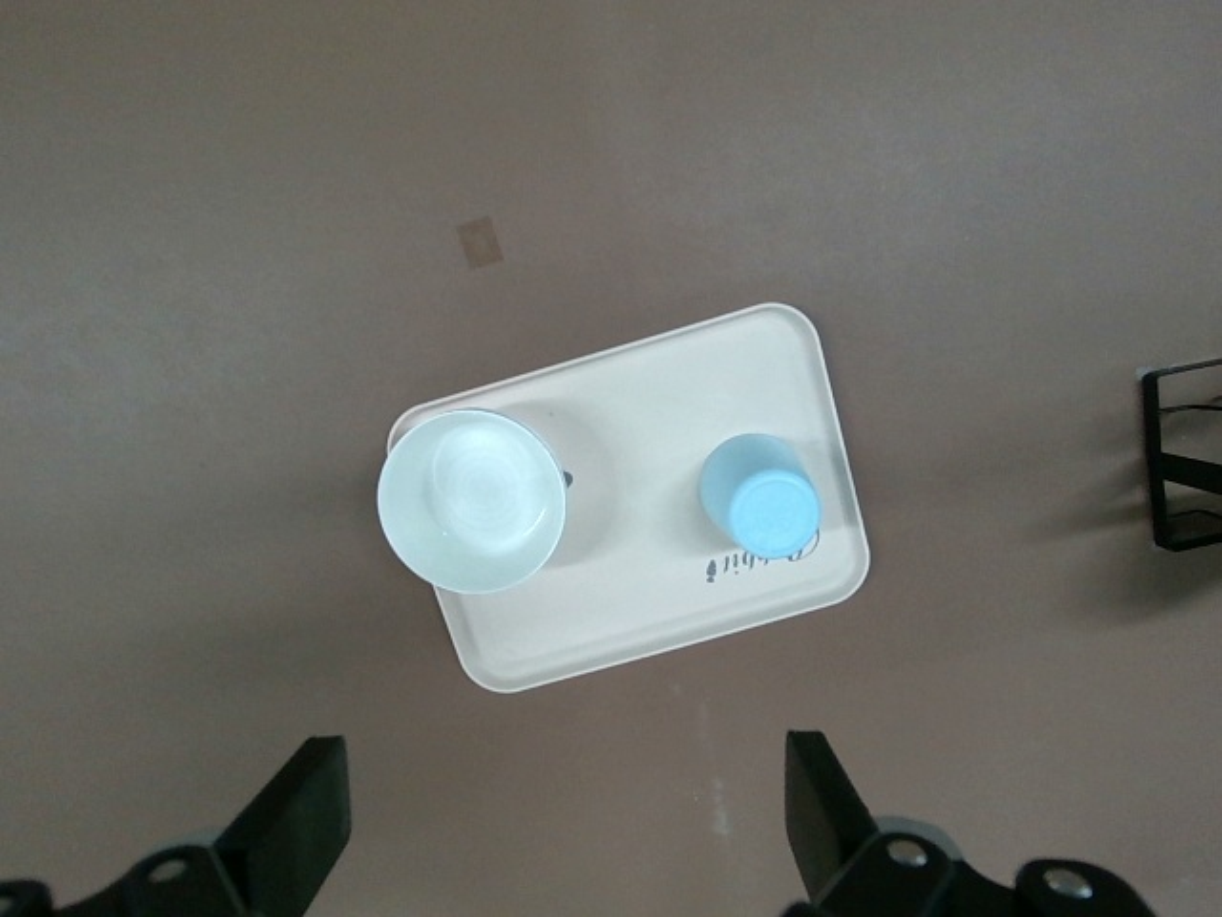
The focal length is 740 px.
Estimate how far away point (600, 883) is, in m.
0.586
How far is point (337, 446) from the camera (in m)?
0.519
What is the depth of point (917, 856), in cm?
10.2
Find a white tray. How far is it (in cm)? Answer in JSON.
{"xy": [642, 581], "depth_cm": 53.8}
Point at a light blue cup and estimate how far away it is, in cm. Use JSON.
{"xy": [757, 491], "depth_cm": 43.6}
